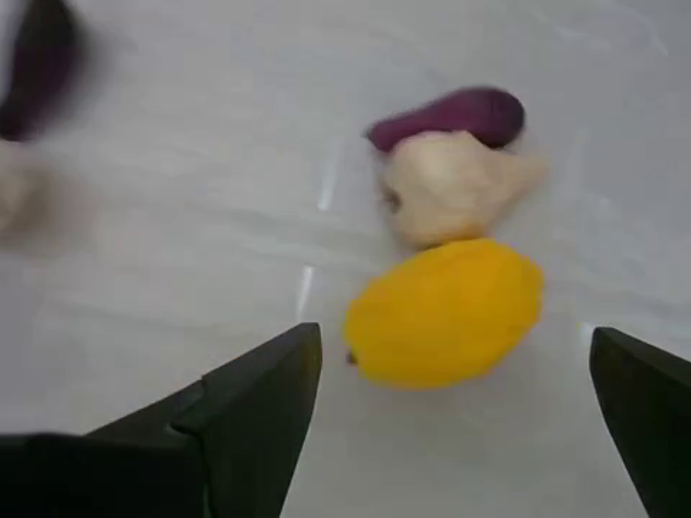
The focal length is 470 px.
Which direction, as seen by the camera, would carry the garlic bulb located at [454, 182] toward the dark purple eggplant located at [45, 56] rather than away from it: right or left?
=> Left
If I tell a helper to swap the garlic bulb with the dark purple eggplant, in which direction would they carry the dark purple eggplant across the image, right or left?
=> Right
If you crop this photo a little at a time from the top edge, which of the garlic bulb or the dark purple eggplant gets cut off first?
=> The dark purple eggplant
